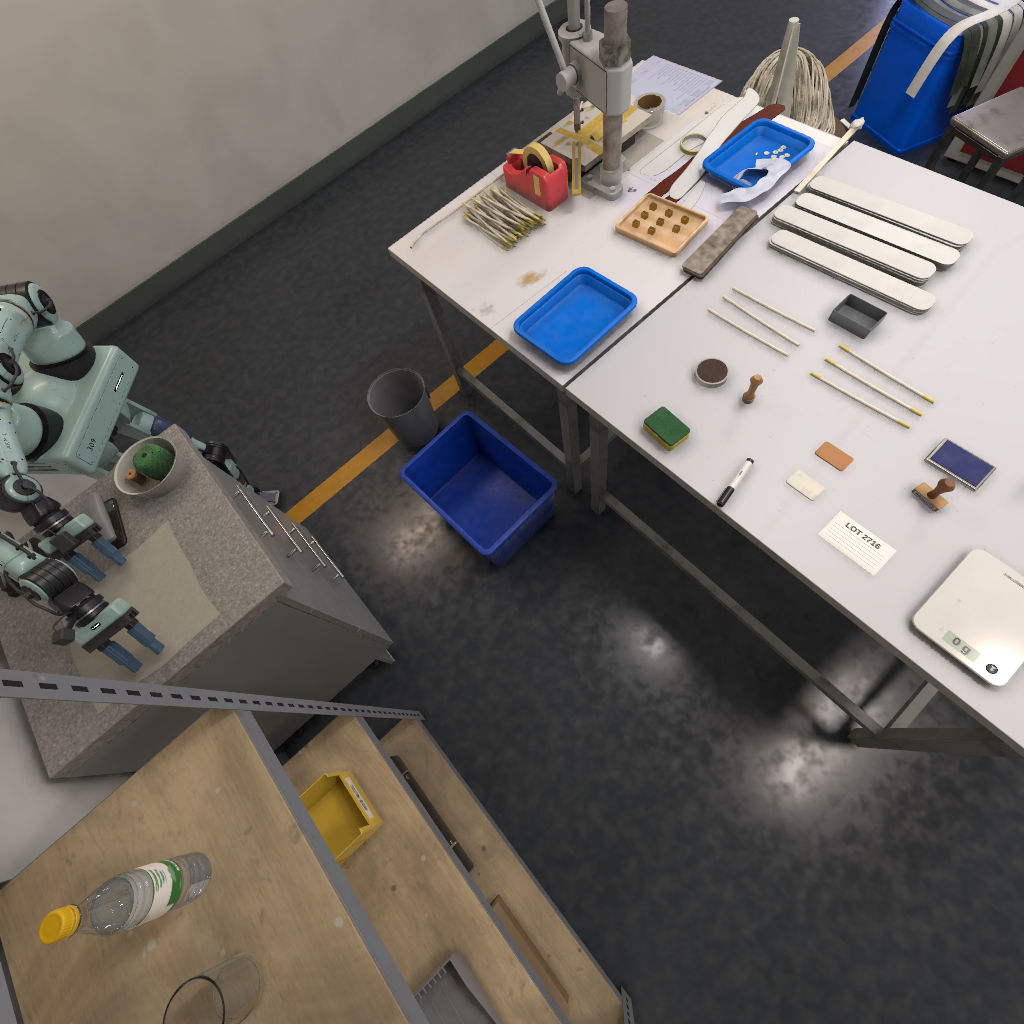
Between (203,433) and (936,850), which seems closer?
(936,850)

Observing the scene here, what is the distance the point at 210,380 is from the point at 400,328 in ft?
3.342

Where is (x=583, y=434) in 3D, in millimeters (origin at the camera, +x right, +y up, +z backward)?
(302, 327, -2129)

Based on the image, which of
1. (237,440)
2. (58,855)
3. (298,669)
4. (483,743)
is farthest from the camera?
(237,440)

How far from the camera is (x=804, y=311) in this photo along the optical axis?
4.260 feet

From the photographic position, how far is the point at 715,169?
58.80 inches

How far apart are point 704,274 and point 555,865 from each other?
1783 mm

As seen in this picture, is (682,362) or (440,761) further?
(440,761)

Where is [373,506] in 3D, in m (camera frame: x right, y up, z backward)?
(-0.589, 0.023, -2.148)

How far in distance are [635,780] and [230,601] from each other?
4.282 ft

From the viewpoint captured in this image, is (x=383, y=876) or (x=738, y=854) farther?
(x=738, y=854)

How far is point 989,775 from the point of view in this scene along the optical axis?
1475 millimetres

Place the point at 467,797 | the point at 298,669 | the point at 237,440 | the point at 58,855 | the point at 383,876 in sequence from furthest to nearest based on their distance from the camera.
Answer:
the point at 237,440 > the point at 467,797 > the point at 298,669 > the point at 383,876 > the point at 58,855

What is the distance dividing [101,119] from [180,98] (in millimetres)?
362

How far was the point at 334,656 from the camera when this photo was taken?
150.5cm

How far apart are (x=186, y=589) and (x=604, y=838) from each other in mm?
1381

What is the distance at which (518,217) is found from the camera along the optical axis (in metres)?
1.600

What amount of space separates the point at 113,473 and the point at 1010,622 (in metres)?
2.004

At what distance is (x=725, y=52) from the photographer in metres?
3.004

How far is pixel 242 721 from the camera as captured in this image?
0.833 metres

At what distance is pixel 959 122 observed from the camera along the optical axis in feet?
6.001

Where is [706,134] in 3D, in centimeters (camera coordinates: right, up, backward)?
(62.3, 120.9, -161.7)

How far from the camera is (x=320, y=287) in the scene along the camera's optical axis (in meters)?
2.736
